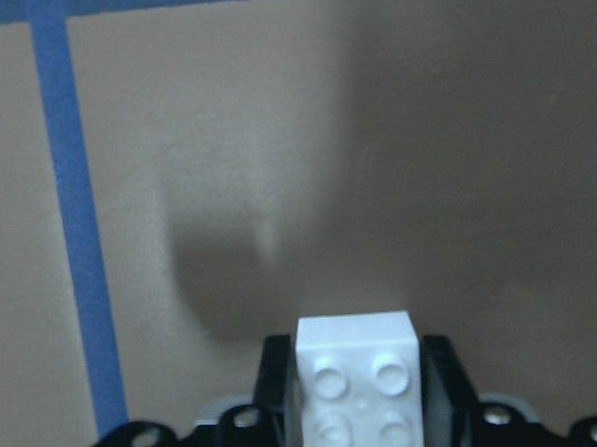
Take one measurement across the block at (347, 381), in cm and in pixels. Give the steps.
Real size ≈ 3.2 cm
Edges: (299, 384), (419, 378)
Size in the image = √((419 − 299)² + (384 − 378)²) = 120 px
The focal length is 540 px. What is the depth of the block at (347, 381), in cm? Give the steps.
Depth = focal length × real size ÷ size in the image = 540 × 3.2 ÷ 120 = 14.4 cm
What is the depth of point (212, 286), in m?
0.163
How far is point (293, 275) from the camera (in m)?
0.162
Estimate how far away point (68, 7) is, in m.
0.153
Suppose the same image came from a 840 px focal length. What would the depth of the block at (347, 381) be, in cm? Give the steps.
Depth = focal length × real size ÷ size in the image = 840 × 3.2 ÷ 120 = 22.4 cm
